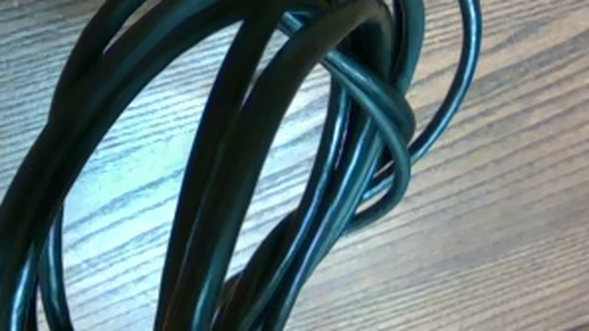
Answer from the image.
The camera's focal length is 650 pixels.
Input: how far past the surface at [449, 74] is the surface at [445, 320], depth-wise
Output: 8.6 centimetres, approximately.
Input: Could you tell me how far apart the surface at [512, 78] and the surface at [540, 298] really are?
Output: Close to 14.2 centimetres.
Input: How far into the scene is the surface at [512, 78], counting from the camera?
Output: Depth: 27.3 centimetres.
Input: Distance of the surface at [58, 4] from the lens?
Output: Somewhere near 19.6 centimetres.
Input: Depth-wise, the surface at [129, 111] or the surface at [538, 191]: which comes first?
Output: The closer one is the surface at [129, 111].
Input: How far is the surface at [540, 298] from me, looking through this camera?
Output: I'd say 36.3 centimetres.
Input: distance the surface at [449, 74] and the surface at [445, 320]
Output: Estimated: 14.4 centimetres.
